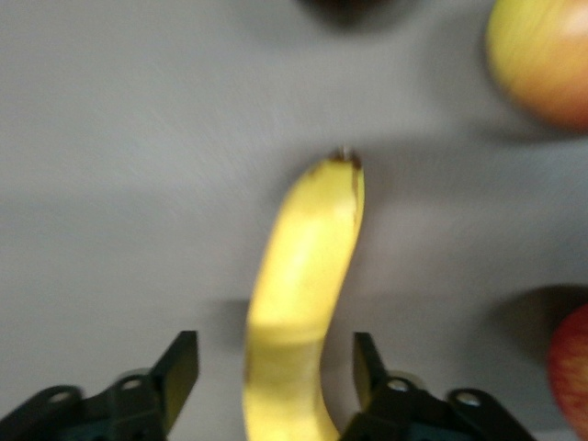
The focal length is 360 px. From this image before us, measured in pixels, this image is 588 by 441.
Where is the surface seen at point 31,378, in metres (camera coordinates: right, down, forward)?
(-0.162, 0.094, 0.216)

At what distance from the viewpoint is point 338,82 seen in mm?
163

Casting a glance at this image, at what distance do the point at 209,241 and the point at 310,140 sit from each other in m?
0.073

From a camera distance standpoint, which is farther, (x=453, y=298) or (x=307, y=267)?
(x=453, y=298)

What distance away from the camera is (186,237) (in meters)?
0.187

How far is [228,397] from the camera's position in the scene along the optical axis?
0.653 feet

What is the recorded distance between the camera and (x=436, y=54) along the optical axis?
15.5 centimetres

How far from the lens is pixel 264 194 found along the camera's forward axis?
177 millimetres

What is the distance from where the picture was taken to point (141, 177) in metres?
0.185

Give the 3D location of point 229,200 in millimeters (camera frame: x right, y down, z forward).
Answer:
(-34, -12, 180)

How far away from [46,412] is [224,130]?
12.9 centimetres

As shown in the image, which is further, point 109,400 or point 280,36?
point 280,36

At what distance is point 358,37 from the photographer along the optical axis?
6.23 inches

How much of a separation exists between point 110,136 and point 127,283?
79mm

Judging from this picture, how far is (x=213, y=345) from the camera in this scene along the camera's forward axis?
0.640 feet

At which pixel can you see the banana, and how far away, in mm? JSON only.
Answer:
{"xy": [299, 276], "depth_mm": 151}

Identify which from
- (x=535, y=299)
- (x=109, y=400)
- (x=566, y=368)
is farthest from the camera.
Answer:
(x=535, y=299)

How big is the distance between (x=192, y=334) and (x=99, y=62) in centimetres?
14.2
